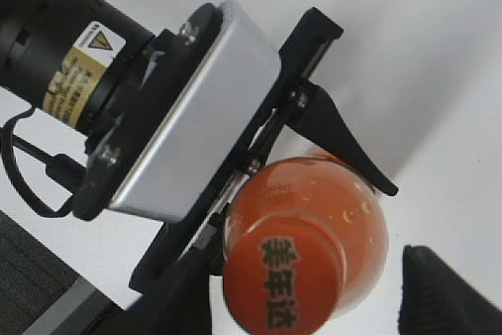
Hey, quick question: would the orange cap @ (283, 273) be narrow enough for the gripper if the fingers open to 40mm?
Yep.

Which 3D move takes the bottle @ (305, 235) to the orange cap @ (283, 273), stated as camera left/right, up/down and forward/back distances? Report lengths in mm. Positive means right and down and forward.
(-5, 9, -1)

